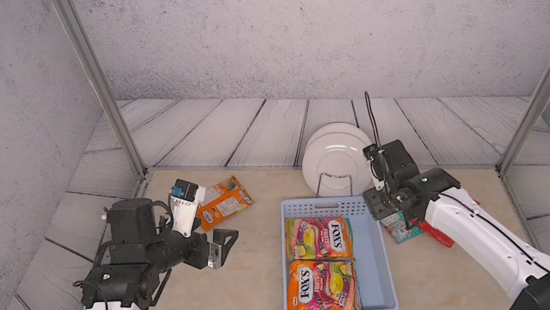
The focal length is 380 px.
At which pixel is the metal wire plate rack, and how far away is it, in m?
(323, 174), 1.043 m
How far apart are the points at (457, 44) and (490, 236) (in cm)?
62.3
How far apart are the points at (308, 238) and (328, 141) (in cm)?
27.1
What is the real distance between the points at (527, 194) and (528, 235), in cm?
12.4
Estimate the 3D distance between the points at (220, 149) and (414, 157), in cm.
62.2
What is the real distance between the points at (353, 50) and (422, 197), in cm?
53.2
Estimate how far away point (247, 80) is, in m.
1.03
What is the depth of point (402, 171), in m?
0.67
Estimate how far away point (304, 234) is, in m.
1.03
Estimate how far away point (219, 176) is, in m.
1.22
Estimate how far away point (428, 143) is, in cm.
120.2
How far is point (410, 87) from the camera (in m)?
1.04
